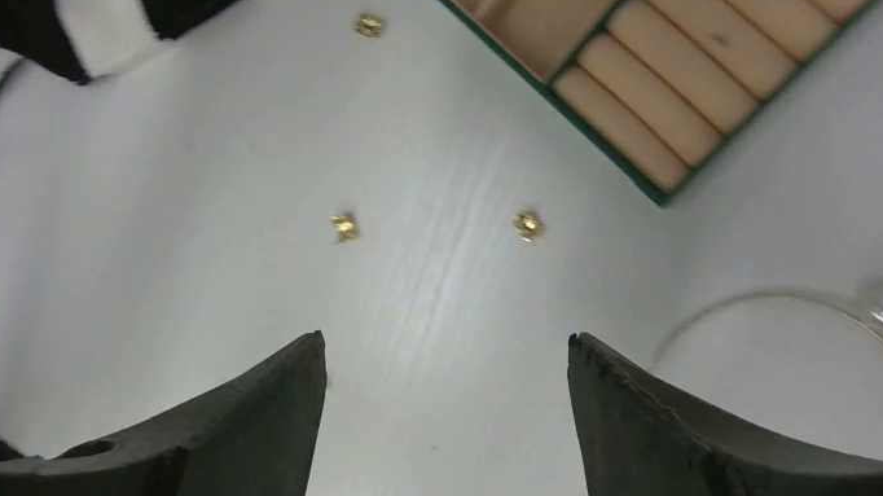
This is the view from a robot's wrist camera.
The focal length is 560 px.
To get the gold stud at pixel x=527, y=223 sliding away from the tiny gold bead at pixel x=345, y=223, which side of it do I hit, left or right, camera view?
left

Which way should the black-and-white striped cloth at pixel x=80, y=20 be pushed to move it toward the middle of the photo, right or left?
right

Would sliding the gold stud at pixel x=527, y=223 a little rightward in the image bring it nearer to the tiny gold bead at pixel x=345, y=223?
no

